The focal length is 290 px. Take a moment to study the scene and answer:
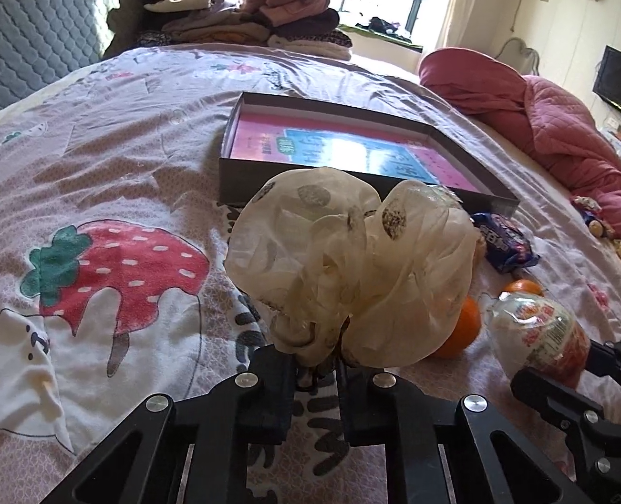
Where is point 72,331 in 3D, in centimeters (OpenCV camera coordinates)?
(-12.0, 4.1, 10.8)

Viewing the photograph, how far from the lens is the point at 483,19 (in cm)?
202.7

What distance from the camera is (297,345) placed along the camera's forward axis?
0.091 metres

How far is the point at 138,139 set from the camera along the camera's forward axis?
25.2cm

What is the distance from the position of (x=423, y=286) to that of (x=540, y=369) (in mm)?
95

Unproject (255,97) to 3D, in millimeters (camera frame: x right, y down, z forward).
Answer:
(-76, -209, 357)

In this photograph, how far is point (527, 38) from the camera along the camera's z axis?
180.4cm

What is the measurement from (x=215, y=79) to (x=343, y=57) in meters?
0.910

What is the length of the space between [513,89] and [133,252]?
1090 millimetres

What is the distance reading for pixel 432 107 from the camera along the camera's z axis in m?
0.661

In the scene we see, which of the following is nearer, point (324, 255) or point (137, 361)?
point (324, 255)

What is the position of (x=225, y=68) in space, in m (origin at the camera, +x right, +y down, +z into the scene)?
(-0.188, -0.399, 0.535)

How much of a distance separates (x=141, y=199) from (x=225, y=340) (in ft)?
0.458

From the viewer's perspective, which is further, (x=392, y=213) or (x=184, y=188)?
(x=184, y=188)

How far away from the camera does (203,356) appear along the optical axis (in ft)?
0.388

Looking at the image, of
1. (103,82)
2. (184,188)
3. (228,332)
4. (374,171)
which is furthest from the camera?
(103,82)

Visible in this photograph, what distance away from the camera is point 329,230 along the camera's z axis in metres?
0.082

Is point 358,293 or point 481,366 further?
point 481,366

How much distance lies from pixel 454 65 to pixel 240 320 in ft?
3.425

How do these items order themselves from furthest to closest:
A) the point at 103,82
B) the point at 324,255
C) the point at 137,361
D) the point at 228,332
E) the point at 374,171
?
the point at 103,82
the point at 374,171
the point at 228,332
the point at 137,361
the point at 324,255

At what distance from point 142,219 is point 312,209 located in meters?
0.149

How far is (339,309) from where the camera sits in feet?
0.274

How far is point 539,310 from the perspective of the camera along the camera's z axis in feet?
0.388
